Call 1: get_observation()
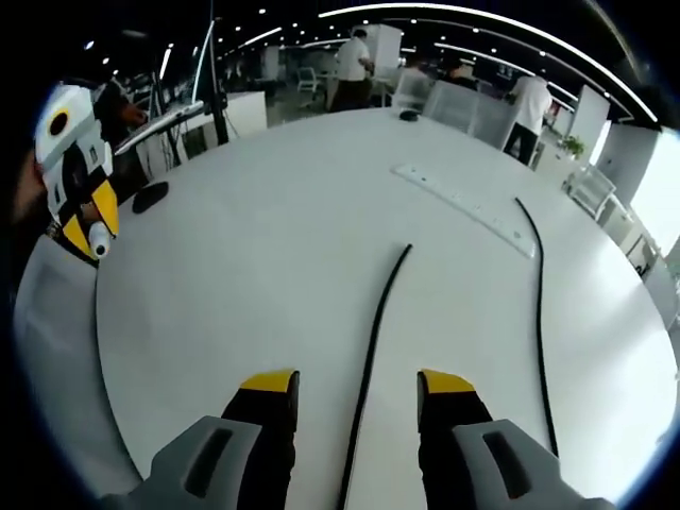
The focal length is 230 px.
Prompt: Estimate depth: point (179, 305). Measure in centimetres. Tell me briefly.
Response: Estimated at 19.9 cm.

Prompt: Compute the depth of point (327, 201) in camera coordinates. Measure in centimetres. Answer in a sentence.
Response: I'd say 32.7 cm.

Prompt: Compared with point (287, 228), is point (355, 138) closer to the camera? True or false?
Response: False.

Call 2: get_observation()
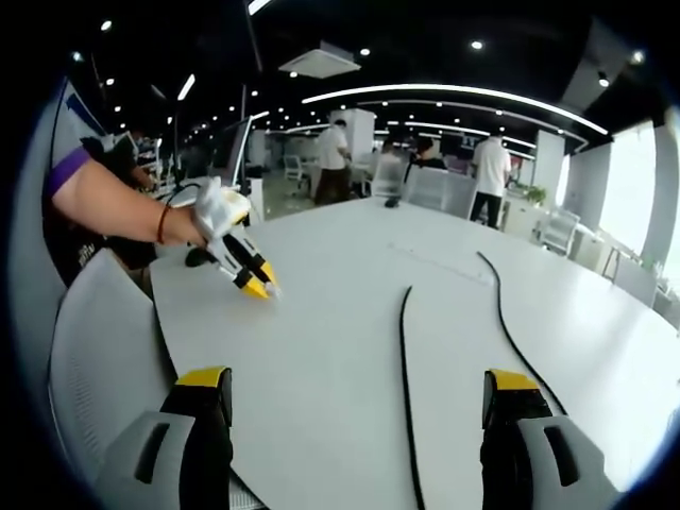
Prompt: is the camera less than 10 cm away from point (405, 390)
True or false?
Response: False.

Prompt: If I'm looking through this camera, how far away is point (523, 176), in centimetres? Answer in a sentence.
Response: I'd say 399.0 cm.

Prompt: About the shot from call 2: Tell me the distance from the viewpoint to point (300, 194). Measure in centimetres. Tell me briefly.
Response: Roughly 481.0 cm from the viewpoint.

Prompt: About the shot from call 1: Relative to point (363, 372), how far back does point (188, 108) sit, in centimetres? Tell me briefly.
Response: Estimated 16.9 cm.

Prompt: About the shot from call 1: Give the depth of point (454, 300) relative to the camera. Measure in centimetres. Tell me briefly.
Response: About 22.6 cm.

